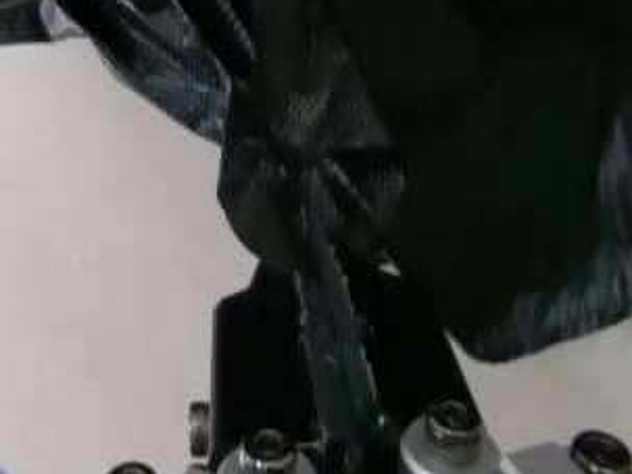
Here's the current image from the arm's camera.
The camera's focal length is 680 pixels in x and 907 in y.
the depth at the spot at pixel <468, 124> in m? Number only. 0.258
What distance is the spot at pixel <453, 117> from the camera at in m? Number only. 0.255
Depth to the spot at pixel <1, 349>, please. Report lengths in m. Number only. 0.489
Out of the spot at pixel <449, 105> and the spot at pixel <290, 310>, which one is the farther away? spot at pixel <449, 105>
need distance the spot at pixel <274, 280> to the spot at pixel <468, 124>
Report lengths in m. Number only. 0.142
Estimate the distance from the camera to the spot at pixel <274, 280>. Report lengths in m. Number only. 0.137
